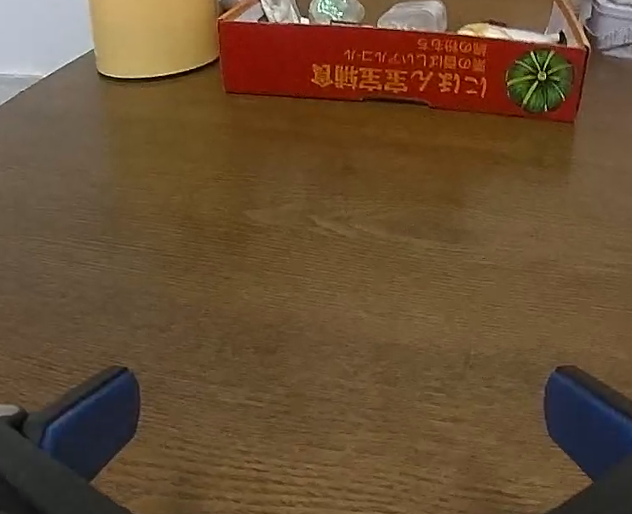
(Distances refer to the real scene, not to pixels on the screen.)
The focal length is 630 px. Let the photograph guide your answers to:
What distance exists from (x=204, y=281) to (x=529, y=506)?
20.6cm

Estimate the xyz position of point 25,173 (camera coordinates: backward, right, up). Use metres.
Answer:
(-0.461, -0.229, 0.063)

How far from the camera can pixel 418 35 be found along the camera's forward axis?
0.495m

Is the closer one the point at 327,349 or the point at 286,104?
the point at 327,349

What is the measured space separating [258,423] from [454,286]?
0.133 meters

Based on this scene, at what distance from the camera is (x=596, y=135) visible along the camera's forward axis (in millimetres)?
490

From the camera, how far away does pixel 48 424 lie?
3.77 inches

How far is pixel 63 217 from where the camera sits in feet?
1.332

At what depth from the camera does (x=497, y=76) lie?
499 mm

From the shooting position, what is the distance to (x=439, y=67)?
50.8 centimetres

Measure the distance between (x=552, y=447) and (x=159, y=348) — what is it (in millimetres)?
189

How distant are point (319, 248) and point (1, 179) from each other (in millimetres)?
270

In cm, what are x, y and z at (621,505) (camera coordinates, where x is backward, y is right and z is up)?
(-6.4, 3.5, -2.9)

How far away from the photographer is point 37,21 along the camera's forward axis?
104.5 cm

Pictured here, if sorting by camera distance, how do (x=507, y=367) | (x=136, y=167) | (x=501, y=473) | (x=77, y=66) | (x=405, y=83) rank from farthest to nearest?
1. (x=77, y=66)
2. (x=405, y=83)
3. (x=136, y=167)
4. (x=507, y=367)
5. (x=501, y=473)

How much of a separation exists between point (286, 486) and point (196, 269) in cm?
15.3

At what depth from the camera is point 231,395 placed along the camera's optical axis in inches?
11.04

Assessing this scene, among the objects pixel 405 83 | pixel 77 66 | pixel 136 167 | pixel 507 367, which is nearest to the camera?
pixel 507 367

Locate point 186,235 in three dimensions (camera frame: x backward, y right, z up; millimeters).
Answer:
(-384, -79, 13)

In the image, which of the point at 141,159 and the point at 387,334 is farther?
the point at 141,159

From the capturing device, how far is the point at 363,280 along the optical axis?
0.345 metres

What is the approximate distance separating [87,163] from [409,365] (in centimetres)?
30.8

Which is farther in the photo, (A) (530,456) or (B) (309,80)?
(B) (309,80)
